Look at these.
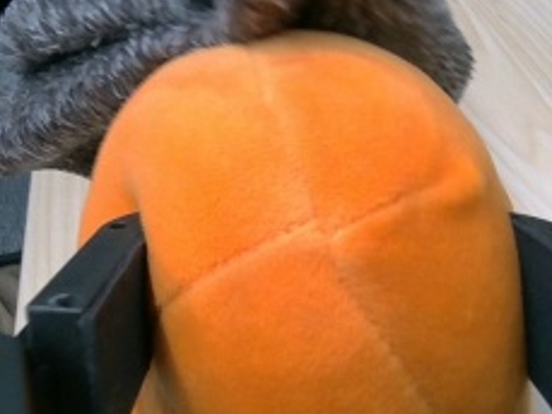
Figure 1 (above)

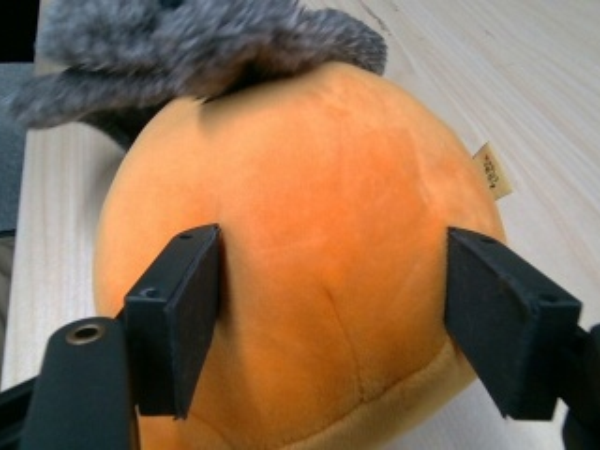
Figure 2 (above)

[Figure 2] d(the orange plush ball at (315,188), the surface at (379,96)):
3.5 cm
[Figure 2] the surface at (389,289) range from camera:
9.0 cm
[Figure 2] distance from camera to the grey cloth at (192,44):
11.9 cm
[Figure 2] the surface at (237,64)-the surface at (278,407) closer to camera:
The surface at (278,407)
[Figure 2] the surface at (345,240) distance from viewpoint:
8.9 cm
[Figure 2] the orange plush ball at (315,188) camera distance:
9.2 cm
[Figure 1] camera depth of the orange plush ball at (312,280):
7.2 cm
